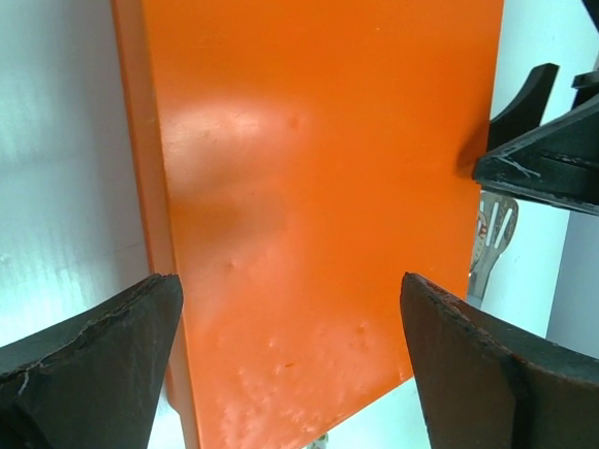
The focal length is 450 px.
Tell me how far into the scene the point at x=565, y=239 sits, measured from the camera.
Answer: The point at x=565, y=239 sits about 75.3 cm away.
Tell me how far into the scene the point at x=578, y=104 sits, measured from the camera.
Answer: The point at x=578, y=104 sits about 32.6 cm away.
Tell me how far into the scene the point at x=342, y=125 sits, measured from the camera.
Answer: The point at x=342, y=125 sits about 19.9 cm away.
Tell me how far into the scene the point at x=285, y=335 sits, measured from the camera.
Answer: The point at x=285, y=335 sits about 21.1 cm away.
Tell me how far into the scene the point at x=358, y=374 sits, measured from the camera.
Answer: The point at x=358, y=374 sits about 25.6 cm away.
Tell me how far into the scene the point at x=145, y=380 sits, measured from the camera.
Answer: The point at x=145, y=380 sits about 11.9 cm away.
